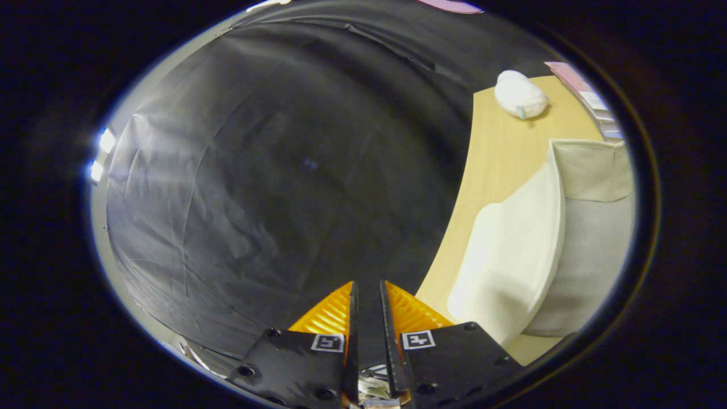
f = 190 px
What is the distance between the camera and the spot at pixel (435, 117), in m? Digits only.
0.522
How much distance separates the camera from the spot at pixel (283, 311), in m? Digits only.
0.455
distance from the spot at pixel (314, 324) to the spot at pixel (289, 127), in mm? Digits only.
519
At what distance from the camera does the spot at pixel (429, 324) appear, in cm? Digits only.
7.8
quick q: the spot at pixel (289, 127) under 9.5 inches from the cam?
no
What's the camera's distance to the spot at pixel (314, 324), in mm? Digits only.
79
